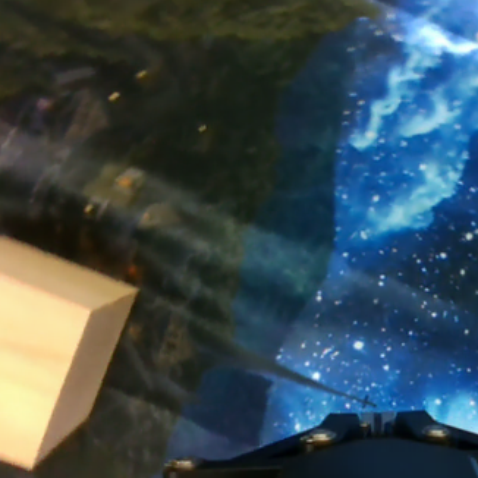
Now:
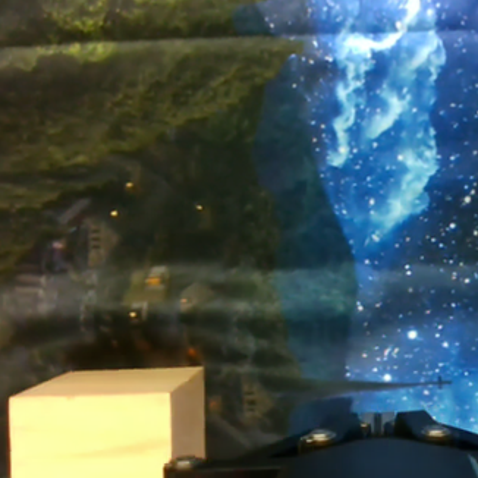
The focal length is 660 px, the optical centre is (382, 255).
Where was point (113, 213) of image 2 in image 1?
[113, 95]
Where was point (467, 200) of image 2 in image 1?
[468, 236]
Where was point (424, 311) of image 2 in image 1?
[380, 327]
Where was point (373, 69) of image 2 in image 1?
[435, 68]
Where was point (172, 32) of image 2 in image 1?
out of view
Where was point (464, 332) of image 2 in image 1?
[409, 363]
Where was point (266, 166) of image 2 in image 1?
[287, 117]
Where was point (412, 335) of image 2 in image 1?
[358, 345]
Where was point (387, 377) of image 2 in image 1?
[316, 376]
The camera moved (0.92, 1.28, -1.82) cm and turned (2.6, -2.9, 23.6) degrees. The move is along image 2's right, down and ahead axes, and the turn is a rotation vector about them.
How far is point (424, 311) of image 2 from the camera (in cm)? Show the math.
Same point in image 1: (380, 327)
Lens distortion: small
Corrected for the turn = (380, 327) rotated by (-2.6, 2.9, -23.6) degrees = (448, 345)
Disparity in y = 345 - 311 = 34 px
Pixels from centre = 345 - 255 = 90 px
Depth = (focal length * move down - pixels from centre * move ahead) / disparity = (660 * 1.28 - 90 * (-1.82)) / 34 = (844.8 - (-163.8)) / 34 = 1008.6 / 34 = 29.7 cm
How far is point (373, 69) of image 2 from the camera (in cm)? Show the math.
Same point in image 1: (435, 68)
Lens distortion: small
Corrected for the turn = (435, 68) rotated by (-2.6, 2.9, -23.6) degrees = (394, 87)
Disparity in x = 394 - 373 = 21 px
Pixels from centre = 394 - 382 = 12 px
Depth = (focal length * move right - pixels from centre * move ahead) / disparity = (660 * 0.92 - 12 * (-1.82)) / 21 = (607.2 - (-21.84)) / 21 = 629.04 / 21 = 30.0 cm
